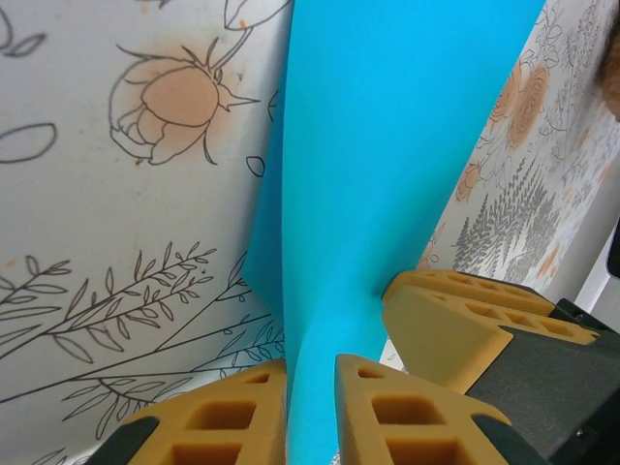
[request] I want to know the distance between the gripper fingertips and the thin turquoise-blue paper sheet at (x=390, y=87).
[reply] 2.9 inches.
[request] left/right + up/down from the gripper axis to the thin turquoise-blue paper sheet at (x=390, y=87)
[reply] Right: 0.8 inches and up: 2.5 inches.
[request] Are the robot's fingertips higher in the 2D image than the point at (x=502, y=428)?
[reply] Yes.
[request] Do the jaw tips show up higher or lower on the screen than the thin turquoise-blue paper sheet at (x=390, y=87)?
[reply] Lower.
